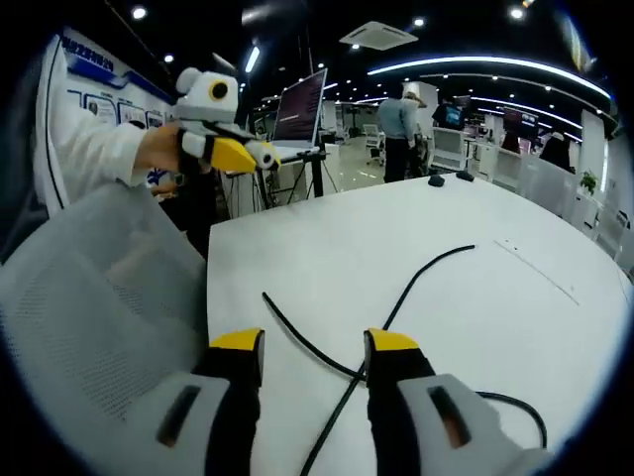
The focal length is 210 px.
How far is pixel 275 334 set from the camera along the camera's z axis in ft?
0.776

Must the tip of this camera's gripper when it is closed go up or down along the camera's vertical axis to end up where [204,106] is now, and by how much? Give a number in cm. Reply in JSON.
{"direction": "up", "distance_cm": 21.9}

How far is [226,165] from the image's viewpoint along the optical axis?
0.166 meters

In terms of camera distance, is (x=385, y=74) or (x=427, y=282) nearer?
(x=427, y=282)

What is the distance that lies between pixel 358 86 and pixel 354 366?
21.438 ft

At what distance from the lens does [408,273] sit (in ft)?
1.018

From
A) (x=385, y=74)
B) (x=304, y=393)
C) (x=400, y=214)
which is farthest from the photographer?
(x=385, y=74)

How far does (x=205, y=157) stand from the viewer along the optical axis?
17.1 cm

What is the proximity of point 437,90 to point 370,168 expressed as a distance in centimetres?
375.7

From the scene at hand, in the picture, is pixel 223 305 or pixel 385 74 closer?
pixel 223 305

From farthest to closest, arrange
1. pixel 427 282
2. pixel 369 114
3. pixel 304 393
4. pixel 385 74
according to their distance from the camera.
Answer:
pixel 369 114 → pixel 385 74 → pixel 427 282 → pixel 304 393

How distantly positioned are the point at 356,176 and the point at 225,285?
368.6 centimetres

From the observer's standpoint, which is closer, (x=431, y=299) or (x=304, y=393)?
(x=304, y=393)

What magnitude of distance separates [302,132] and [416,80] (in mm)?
6331

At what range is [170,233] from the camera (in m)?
0.323

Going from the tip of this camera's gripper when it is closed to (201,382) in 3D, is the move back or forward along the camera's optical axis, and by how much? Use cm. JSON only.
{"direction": "back", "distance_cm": 7.4}

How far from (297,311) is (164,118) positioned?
14.339 ft

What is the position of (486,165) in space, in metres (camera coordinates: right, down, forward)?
(3.857, -1.668, 3.348)

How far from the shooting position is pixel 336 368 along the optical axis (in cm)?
18.6

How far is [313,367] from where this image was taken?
0.195 metres

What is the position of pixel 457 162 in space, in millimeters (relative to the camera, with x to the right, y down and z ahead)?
(1680, -917, 1971)

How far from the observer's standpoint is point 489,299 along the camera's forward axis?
0.227m

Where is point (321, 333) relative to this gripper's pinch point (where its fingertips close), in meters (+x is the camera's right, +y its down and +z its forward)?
(0.001, 0.053, 0.109)

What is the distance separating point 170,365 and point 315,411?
173 mm

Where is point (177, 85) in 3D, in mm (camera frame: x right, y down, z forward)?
(-176, -193, 165)

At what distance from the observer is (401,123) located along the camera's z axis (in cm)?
213.9

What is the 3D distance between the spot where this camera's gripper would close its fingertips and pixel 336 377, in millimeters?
102
